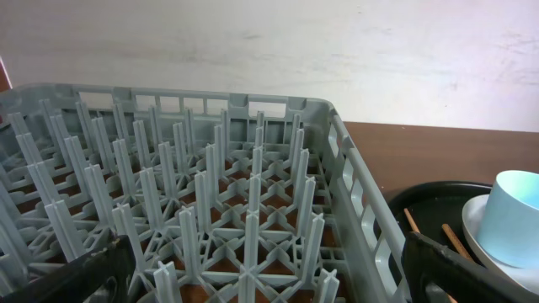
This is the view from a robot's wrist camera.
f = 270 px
- What left-right shift would put the TCP in line with the cup? Measure in centimetres.
- 25.0 centimeters right.
- Along the approach vector, what's the offset from the TCP to the cup? Measure in centimetres.
- 14.7 centimeters.
